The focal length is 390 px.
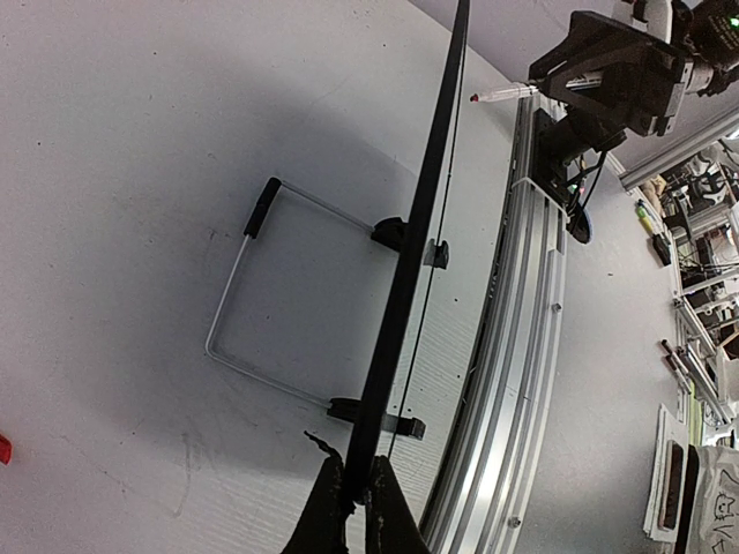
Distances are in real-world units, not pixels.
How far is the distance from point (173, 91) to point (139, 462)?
0.30 m

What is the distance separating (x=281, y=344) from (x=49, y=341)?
166 millimetres

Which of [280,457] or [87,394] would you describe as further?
[280,457]

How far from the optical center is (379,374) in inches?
3.28

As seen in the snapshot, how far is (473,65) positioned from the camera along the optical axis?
22.84 inches

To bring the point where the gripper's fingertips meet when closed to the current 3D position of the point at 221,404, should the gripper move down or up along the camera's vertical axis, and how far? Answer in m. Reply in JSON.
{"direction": "down", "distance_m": 0.038}

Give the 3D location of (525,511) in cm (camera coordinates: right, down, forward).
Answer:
(16.4, 23.8, 31.3)

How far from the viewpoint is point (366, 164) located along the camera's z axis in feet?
1.24

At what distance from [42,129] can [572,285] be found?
0.61 metres

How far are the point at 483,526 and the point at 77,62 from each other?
559 millimetres

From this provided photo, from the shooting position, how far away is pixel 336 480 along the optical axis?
7.7cm

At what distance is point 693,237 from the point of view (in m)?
1.28

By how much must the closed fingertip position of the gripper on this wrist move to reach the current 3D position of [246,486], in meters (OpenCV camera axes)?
(-0.076, 0.093, 0.134)

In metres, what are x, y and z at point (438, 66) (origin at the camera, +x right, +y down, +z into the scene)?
(0.116, -0.300, 0.520)

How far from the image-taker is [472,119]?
0.51 meters

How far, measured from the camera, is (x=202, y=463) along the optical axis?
0.724 ft

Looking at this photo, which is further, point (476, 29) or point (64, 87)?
point (476, 29)

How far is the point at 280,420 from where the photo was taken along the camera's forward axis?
0.26 meters

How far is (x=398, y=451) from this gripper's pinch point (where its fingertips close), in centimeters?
21.6

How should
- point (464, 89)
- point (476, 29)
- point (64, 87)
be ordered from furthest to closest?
point (476, 29), point (464, 89), point (64, 87)

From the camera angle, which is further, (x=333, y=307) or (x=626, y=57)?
(x=333, y=307)

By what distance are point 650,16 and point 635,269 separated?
55.7cm

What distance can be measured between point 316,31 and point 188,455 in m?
0.47

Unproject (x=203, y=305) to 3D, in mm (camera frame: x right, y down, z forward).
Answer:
(-109, 25, 259)

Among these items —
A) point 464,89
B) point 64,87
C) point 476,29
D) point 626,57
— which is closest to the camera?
point 626,57

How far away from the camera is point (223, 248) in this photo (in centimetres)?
28.1

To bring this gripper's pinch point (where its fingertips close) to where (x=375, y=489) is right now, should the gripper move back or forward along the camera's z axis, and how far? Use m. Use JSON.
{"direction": "back", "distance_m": 0.020}
